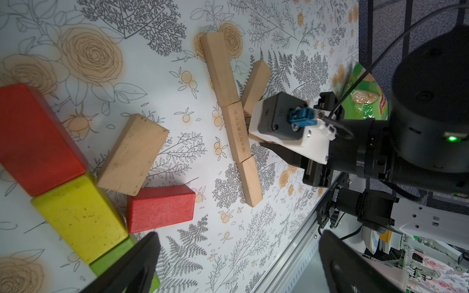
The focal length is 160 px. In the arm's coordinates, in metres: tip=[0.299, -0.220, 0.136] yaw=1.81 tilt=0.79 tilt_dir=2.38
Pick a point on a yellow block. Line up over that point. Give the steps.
Yellow block: pixel (75, 206)
Where the gripper would land: (179, 194)
Gap right in the picture ≈ -0.073 m
Gap up in the picture ≈ 0.010 m (measured parallel to the ground, though from here the point appears below the landing spot)
Picture right, in the arm's axes = (cos(yaw), sin(yaw)) = (cos(1.81), sin(1.81)) = (-0.237, 0.972)
Picture up, in the arm's axes = (-sin(yaw), cos(yaw)) = (-0.972, -0.237)
Move = gap right · picture right + gap up · picture up = -0.073 · (-0.237, 0.972) + 0.010 · (-0.972, -0.237) = (0.008, -0.073) m
Target = tip + move = (0.299, -0.220) + (0.008, -0.073) = (0.307, -0.293) m
Length of the move = √(0.008² + (-0.073)²) = 0.073 m
Lined up before moving (within 0.02 m)? 0.073 ≥ 0.02, so no
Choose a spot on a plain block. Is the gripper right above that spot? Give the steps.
Plain block: pixel (122, 174)
Where the gripper would land: (179, 194)
Gap right in the picture ≈ -0.045 m
Gap up in the picture ≈ 0.026 m
Picture right, in the arm's axes = (cos(yaw), sin(yaw)) = (cos(1.81), sin(1.81)) = (-0.237, 0.972)
Picture up, in the arm's axes = (-sin(yaw), cos(yaw)) = (-0.972, -0.237)
Move = gap right · picture right + gap up · picture up = -0.045 · (-0.237, 0.972) + 0.026 · (-0.972, -0.237) = (-0.015, -0.050) m
Target = tip + move = (0.299, -0.220) + (-0.015, -0.050) = (0.284, -0.270) m
Length of the move = √((-0.015)² + (-0.050)²) = 0.052 m
Lined up (within 0.02 m)? 0.052 ≥ 0.02, so no
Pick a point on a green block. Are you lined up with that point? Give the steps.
Green block: pixel (110, 257)
Where the gripper would land: (179, 194)
Gap right in the picture ≈ -0.056 m
Gap up in the picture ≈ -0.036 m
Picture right, in the arm's axes = (cos(yaw), sin(yaw)) = (cos(1.81), sin(1.81)) = (-0.237, 0.972)
Picture up, in the arm's axes = (-sin(yaw), cos(yaw)) = (-0.972, -0.237)
Move = gap right · picture right + gap up · picture up = -0.056 · (-0.237, 0.972) + (-0.036) · (-0.972, -0.237) = (0.048, -0.046) m
Target = tip + move = (0.299, -0.220) + (0.048, -0.046) = (0.347, -0.266) m
Length of the move = √(0.048² + (-0.046)²) = 0.066 m
Lined up (within 0.02 m)? 0.066 ≥ 0.02, so no
